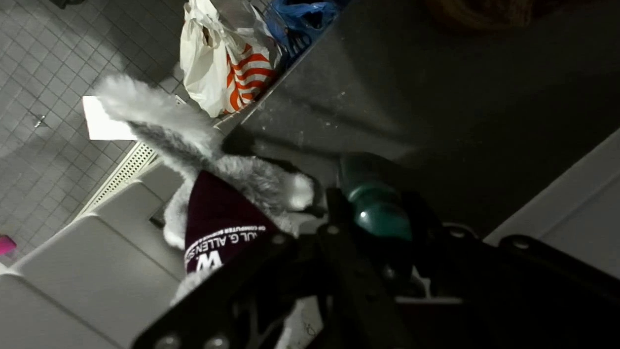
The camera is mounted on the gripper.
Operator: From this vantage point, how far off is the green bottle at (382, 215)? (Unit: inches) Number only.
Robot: 5.8
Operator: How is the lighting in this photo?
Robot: The lighting is dim, with much of the scene in dark shadow.
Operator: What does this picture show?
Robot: A dark gripper is close to a shiny green object on a dark surface, with a grey and white plush toy beside it and plastic bags and a tiled floor beyond.
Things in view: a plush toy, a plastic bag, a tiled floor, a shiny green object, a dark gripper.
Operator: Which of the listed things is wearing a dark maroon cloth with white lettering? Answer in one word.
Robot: Plush
